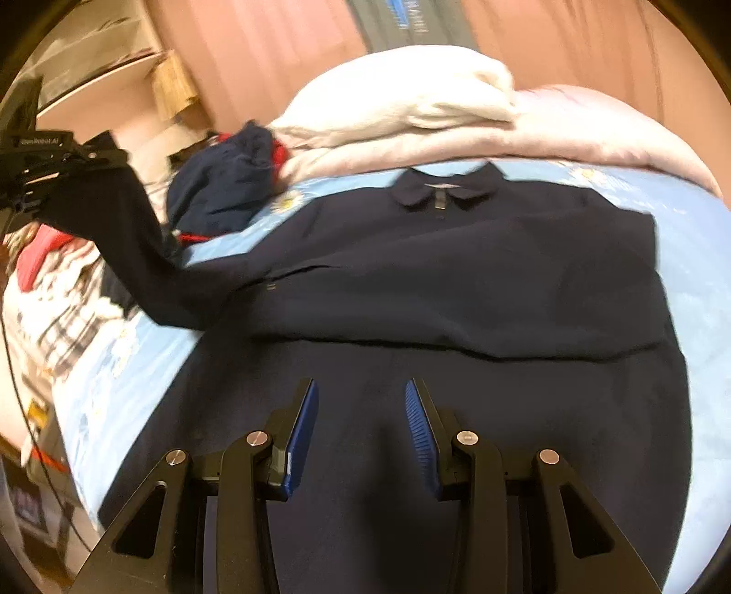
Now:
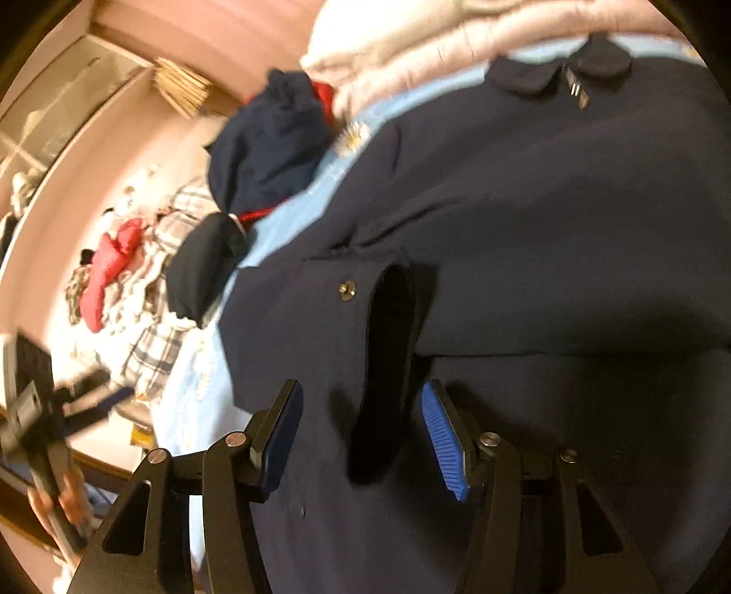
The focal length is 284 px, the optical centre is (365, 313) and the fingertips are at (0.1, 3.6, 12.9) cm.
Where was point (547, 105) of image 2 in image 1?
[416, 214]
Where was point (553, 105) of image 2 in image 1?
[421, 215]
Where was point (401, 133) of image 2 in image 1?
[318, 212]
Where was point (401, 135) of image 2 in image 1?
[318, 214]
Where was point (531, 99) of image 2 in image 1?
[406, 209]
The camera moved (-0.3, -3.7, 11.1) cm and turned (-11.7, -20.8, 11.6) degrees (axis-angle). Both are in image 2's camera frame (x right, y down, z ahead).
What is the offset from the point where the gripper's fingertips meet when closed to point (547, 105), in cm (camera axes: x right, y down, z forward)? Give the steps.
Match in image 1: (416, 214)
Lens distortion: too large to triangulate
Estimated depth ≈ 14.6 cm
Right of the camera ≈ 14.8 cm
Down from the camera ≈ -16.8 cm
Offset = (right, down, depth) - fingertips = (14.8, -16.8, 14.6) - (0.1, 3.6, 12.9) = (14.7, -20.4, 1.7) cm
Between the fingers? no
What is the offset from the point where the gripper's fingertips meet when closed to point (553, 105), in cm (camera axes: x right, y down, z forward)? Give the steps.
Match in image 1: (421, 215)
Lens distortion: too large to triangulate
Estimated depth ≈ 14.3 cm
Right of the camera ≈ 15.2 cm
Down from the camera ≈ -16.8 cm
Offset = (right, down, depth) - fingertips = (15.2, -16.8, 14.3) - (0.1, 3.6, 12.9) = (15.1, -20.4, 1.4) cm
Between the fingers? no
